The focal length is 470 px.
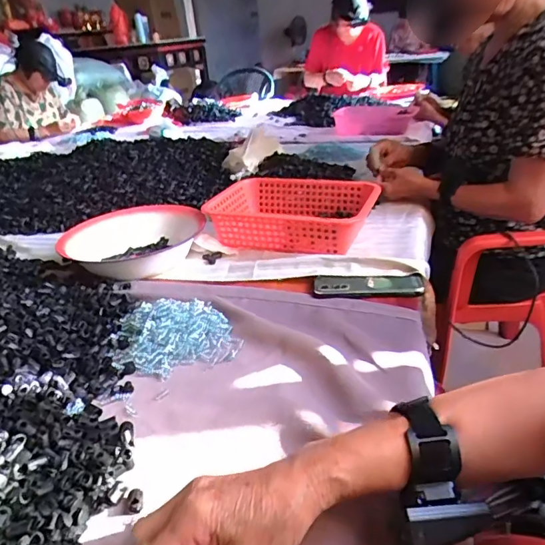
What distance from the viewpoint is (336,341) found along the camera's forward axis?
23.28 inches

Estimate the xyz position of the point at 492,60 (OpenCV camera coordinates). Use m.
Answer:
(0.509, -0.492, 1.081)

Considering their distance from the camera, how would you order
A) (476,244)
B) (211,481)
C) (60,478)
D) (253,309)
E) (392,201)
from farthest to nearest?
(392,201) > (476,244) > (253,309) > (60,478) > (211,481)

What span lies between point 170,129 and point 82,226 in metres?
1.481

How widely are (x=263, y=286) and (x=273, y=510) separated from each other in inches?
18.79

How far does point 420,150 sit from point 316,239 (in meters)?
0.592

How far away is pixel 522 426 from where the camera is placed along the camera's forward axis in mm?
339

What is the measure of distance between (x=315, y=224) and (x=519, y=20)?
26.62 inches

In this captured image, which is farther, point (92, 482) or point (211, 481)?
point (92, 482)

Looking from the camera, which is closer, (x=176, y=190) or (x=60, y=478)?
(x=60, y=478)

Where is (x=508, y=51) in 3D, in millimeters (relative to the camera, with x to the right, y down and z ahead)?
(515, -483, 1021)

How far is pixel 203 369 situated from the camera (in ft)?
1.908

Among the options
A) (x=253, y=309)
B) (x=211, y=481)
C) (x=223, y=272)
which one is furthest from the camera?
(x=223, y=272)

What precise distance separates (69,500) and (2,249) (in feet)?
2.570

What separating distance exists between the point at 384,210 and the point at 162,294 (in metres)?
0.587

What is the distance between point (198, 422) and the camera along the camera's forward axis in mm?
491

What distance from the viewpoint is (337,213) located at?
104.9 cm

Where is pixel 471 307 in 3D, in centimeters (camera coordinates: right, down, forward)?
(46.7, 8.2, 109.6)

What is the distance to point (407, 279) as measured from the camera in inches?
29.12

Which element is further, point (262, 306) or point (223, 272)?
point (223, 272)

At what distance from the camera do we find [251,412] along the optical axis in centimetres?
49.9

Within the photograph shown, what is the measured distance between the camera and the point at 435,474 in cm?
33.1

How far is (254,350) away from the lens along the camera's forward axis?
59.7 cm
